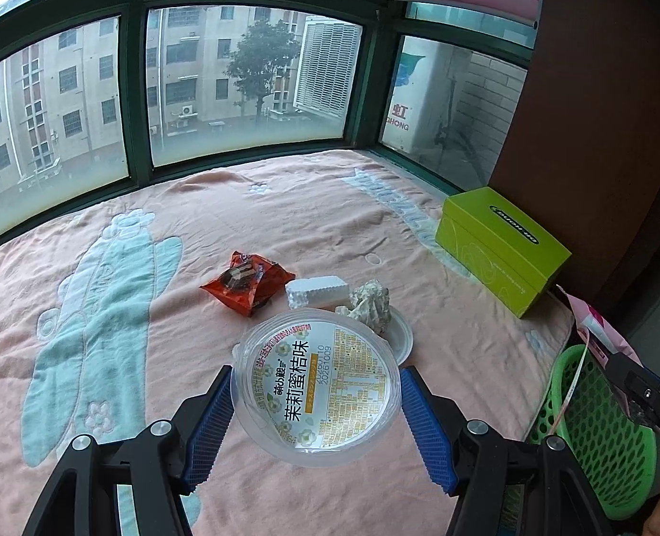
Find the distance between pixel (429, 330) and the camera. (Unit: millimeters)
Close to 337 mm.
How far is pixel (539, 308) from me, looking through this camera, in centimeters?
I'd estimate 40.1 cm.
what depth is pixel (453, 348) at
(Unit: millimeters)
321 mm.
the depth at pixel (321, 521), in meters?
Its depth is about 0.166 m.
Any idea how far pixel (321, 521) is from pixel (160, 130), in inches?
Best guess: 27.9 in.
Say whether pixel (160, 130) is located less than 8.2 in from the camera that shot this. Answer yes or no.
No
